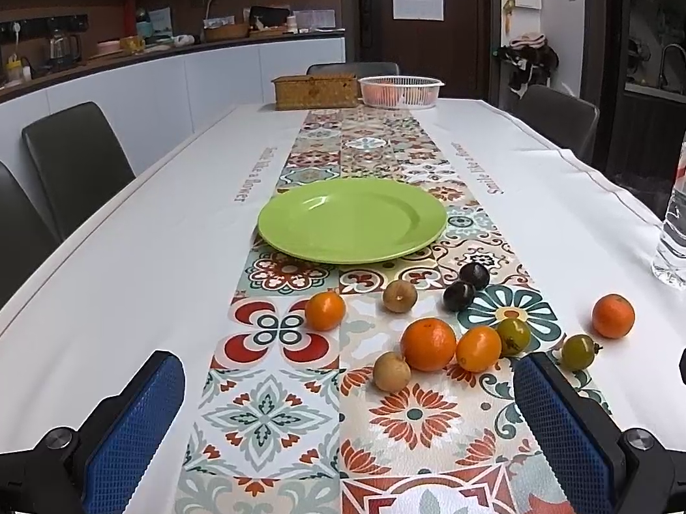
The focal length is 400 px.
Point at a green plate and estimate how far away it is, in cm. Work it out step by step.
Location: (340, 219)
Edge pixels: (258, 221), (446, 221)
Size in the image = 446 − 258 = 188 px
True size ≈ 21.6 cm
Depth = focal length × true size / size in the image = 400 × 21.6 / 188 = 46.0 cm
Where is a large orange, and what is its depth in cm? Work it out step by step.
Location: (427, 343)
Edge pixels: (401, 344), (456, 344)
Size in the image = 456 − 401 = 55 px
True size ≈ 3.9 cm
Depth = focal length × true size / size in the image = 400 × 3.9 / 55 = 28.4 cm
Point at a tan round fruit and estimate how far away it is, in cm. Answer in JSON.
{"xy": [391, 372], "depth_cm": 25.4}
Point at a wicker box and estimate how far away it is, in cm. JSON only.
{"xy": [297, 90], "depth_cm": 116.1}
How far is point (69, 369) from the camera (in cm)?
27.2
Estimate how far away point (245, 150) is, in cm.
80.1
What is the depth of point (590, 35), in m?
1.583
